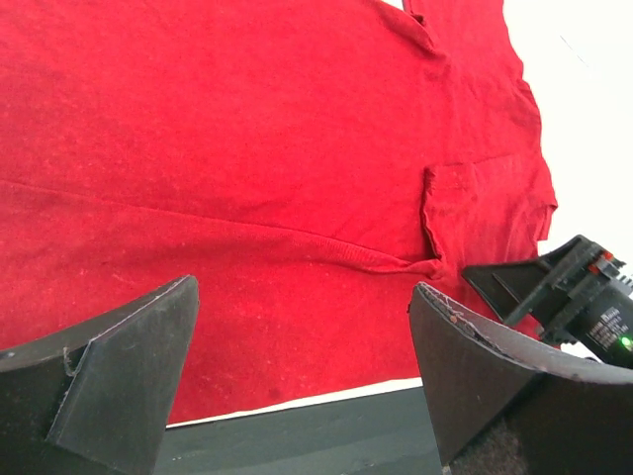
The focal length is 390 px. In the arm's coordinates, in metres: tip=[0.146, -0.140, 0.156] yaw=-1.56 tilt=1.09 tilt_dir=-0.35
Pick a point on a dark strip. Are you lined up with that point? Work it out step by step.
Dark strip: pixel (298, 435)
Where the gripper would land if it went straight down: (194, 281)
Gap right in the image: about 0.086 m
Gap up in the image: about -0.122 m
Image right, in the arm's axes = (cos(yaw), sin(yaw)) = (cos(-1.56), sin(-1.56)) = (0.011, -1.000)
Image up, in the arm's axes = (-sin(yaw), cos(yaw)) = (1.000, 0.011)
Move = gap right * image right + gap up * image up = 0.086 * (0.011, -1.000) + (-0.122) * (1.000, 0.011) = (-0.121, -0.087) m
Target = tip + move = (0.146, -0.140) + (-0.121, -0.087) = (0.025, -0.227) m
Distance to move = sqrt((-0.121)^2 + (-0.087)^2) = 0.149 m
Lined up (within 0.02 m)? 0.149 >= 0.02, so no
